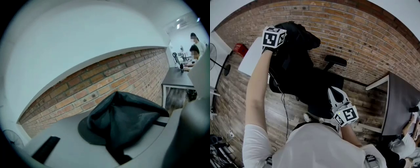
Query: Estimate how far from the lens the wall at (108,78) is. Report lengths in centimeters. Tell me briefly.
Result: Measured from the camera, the wall at (108,78) is 41.6 centimetres away.
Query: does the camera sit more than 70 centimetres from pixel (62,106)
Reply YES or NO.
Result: NO.
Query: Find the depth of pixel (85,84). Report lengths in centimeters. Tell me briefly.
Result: The range from the camera to pixel (85,84) is 37.6 centimetres.
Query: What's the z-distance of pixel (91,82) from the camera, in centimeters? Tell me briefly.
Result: Along the camera's viewing axis, pixel (91,82) is 38.4 centimetres out.
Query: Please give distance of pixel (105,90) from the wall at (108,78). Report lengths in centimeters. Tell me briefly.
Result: The estimated distance from the wall at (108,78) to pixel (105,90) is 9.7 centimetres.
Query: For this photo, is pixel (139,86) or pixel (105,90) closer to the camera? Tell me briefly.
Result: Checking pixel (139,86) against pixel (105,90), the one with less depth is pixel (105,90).
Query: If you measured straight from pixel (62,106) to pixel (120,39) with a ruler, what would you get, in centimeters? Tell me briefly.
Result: The actual distance between pixel (62,106) and pixel (120,39) is close to 72.4 centimetres.
